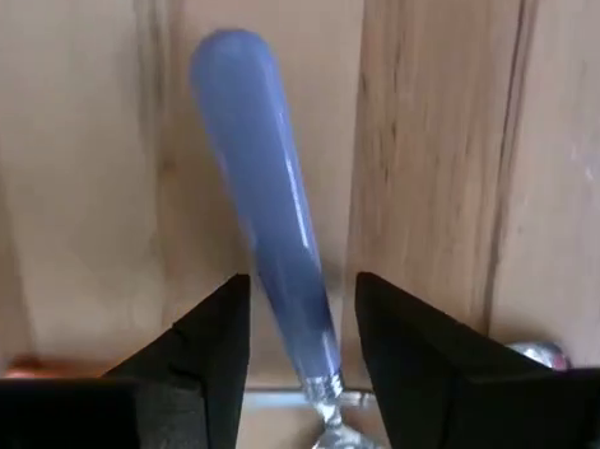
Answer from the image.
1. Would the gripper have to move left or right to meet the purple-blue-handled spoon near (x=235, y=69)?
left
